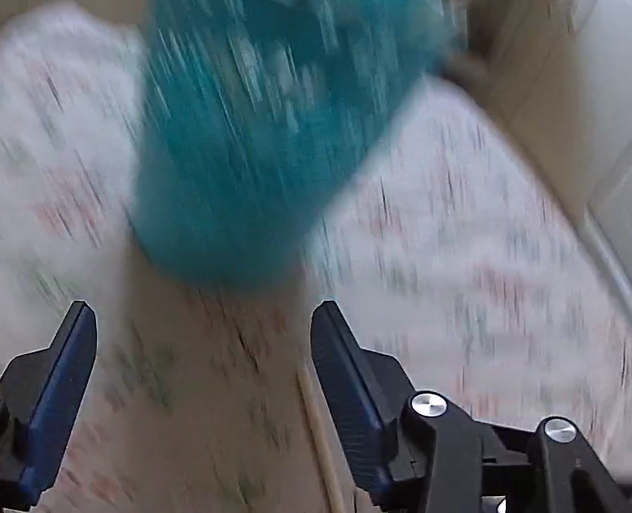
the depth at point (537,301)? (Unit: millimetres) 334 millimetres
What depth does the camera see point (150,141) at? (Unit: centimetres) 18.4 centimetres
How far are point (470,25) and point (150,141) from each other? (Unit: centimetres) 96.6 centimetres
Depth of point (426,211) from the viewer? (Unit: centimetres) 34.9 centimetres
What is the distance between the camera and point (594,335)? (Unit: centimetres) 33.3 centimetres
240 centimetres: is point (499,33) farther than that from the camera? No
